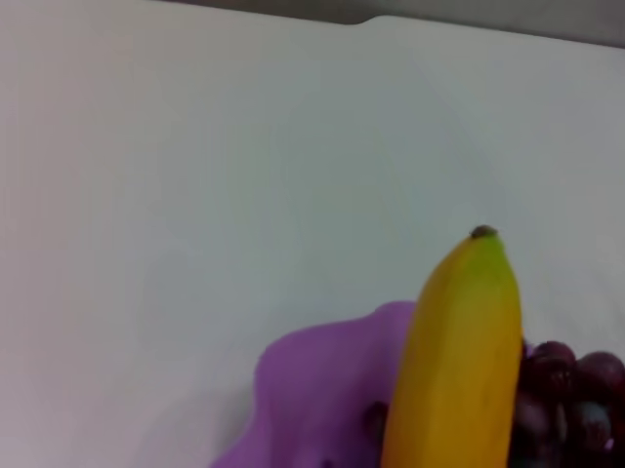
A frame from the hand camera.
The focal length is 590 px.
From the camera, how far is the point at (x=313, y=87) (m)?
=> 0.384
Depth to the point at (x=89, y=115), please. (in m)
=> 0.319
distance camera the point at (x=385, y=257)
(in m)
=> 0.315
I want to know how far the point at (x=313, y=87) is from the point at (x=112, y=212). (in m)
=> 0.162
Please compute the straight-line distance between the point at (x=234, y=354) and the point at (x=385, y=257). (in m)
=> 0.100
distance from camera to the point at (x=92, y=227) (m)?
=> 0.279
